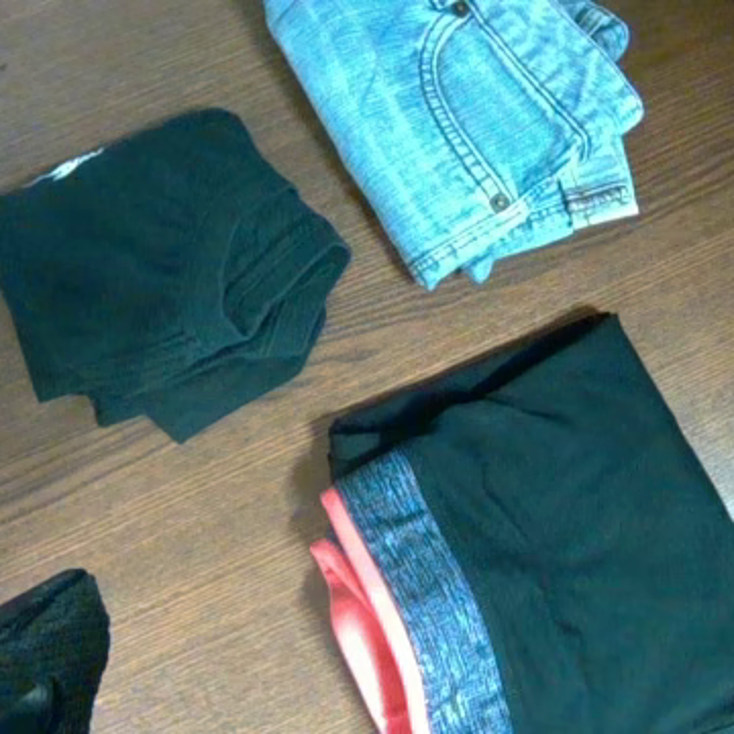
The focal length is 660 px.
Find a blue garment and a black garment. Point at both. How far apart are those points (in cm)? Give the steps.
Blue garment: at (476, 100), depth ≈ 35.0 cm
Black garment: at (168, 257), depth ≈ 33.6 cm
Difference across the image ≈ 18.0 cm
Depth difference = 35.0 - 33.6 = 1.4 cm
Straight-line distance = sqrt(difference across the image^2 + depth difference^2) = sqrt(18.0^2 + 1.4^2) = 18.1 cm
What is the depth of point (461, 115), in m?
0.348
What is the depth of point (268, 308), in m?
0.335
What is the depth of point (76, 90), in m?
0.385
